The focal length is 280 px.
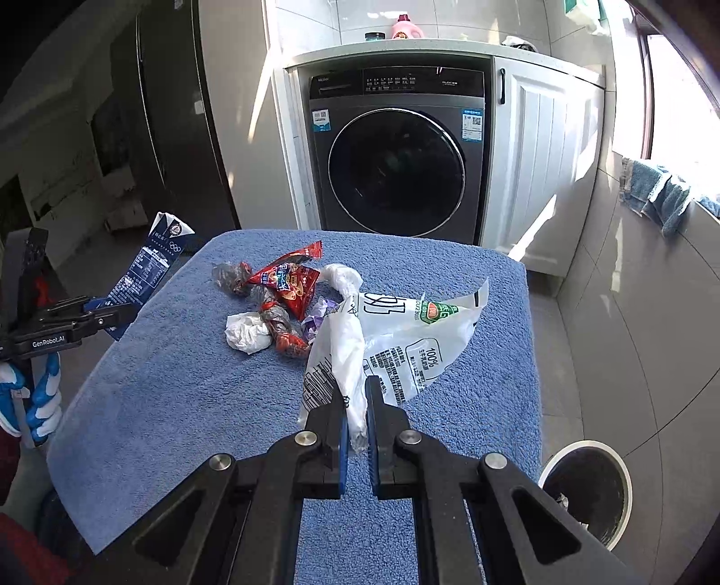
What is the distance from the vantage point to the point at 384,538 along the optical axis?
15.4 cm

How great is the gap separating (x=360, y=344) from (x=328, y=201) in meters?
1.016

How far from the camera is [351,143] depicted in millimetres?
822

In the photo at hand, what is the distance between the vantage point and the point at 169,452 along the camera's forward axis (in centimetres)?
20.8

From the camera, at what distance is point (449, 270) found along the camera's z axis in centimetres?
37.4

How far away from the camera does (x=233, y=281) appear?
0.382 meters

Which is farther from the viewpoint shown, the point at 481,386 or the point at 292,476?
the point at 481,386

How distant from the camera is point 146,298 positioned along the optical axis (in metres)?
0.210

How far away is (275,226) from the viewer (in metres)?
1.117

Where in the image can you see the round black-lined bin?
(585, 491)

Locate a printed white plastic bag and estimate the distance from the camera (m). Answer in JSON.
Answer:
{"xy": [405, 342], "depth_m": 0.134}

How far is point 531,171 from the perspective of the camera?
0.702 metres

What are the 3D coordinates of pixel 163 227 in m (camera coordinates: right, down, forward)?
(-0.174, -0.078, 0.199)

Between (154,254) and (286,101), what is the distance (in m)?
0.897

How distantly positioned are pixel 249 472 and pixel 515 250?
1.122 metres

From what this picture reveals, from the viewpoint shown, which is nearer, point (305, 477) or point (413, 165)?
point (305, 477)

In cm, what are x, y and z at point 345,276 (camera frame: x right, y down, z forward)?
(-1.2, -4.6, 33.6)

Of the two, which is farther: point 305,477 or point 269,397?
point 269,397

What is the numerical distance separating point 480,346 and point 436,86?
810 mm
